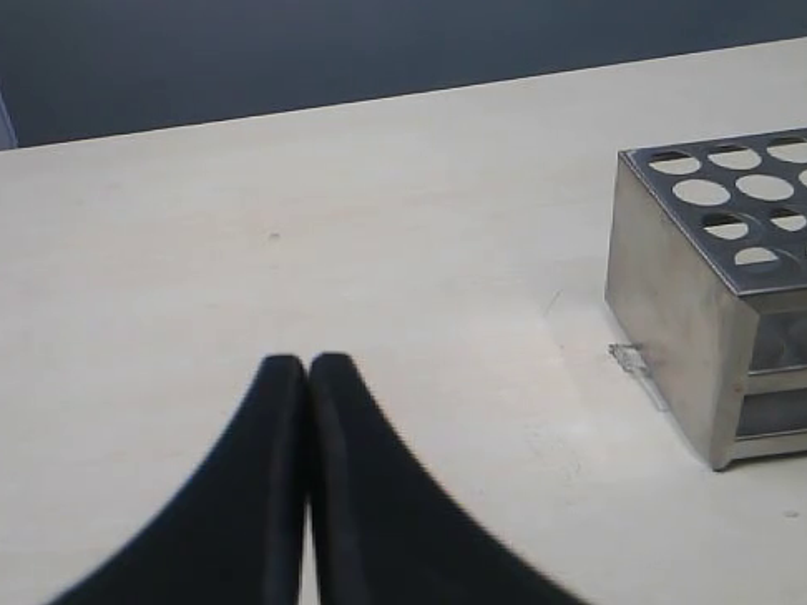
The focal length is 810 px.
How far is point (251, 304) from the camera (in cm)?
47.7
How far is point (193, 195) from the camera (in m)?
0.605
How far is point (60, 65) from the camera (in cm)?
102.6
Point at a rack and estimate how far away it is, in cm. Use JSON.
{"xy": [731, 288], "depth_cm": 30.3}
